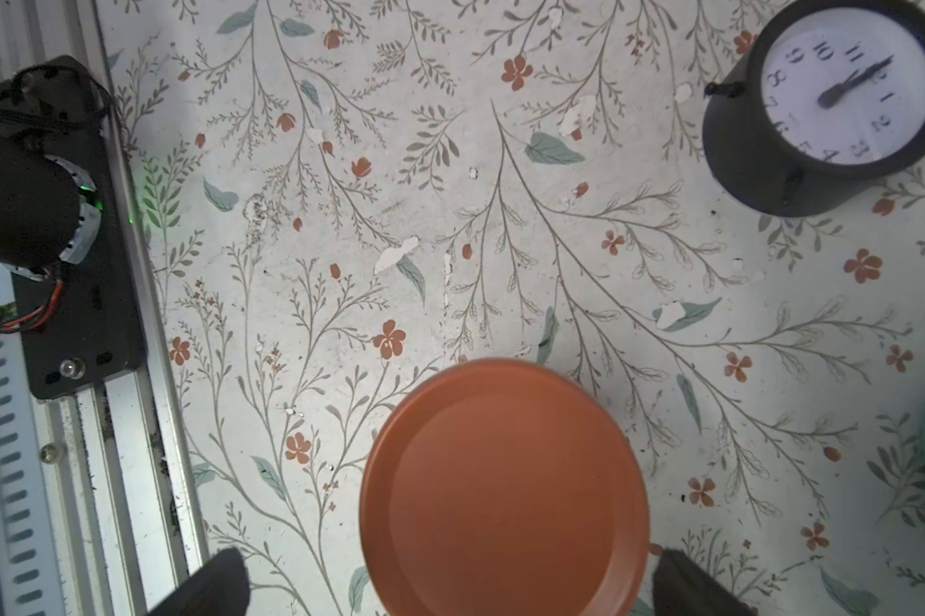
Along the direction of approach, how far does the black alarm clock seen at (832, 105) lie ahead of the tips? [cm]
16.0cm.

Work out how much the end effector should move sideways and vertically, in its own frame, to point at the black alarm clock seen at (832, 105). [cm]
Right by 17.8cm, up by 9.1cm.

